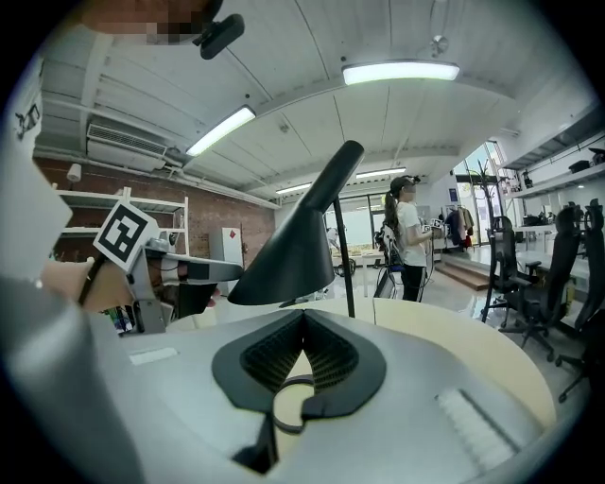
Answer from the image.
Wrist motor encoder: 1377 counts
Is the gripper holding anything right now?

No, it doesn't appear to be.

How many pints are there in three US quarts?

Six pints

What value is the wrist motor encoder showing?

The wrist motor encoder reads 1377 counts.

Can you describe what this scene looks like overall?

This is a wide-angle view of a bright indoor workspace with a white ceiling, strip lights and a brick wall. A black desk lamp stands on a pale table in front of the gripper. Farther back there is a standing person in a white top, with black office chairs on the right and shelves on the left.

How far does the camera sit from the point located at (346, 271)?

The depth is 0.22 meters.

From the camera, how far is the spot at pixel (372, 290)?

Depth: 2.35 meters.

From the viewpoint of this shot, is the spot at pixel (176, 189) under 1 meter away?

No.

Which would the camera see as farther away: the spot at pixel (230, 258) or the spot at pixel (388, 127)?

The spot at pixel (230, 258), I'd say.

